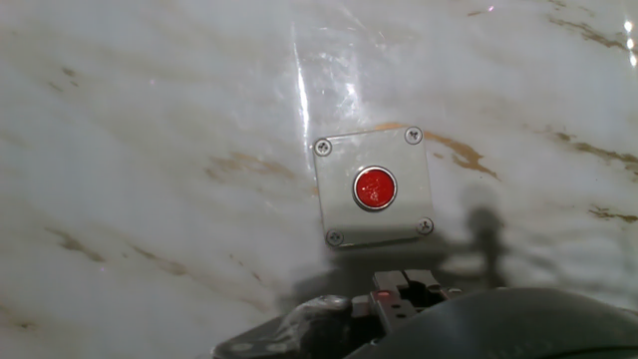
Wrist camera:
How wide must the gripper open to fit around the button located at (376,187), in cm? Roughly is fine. About 3 cm
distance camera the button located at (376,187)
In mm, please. About 289 mm
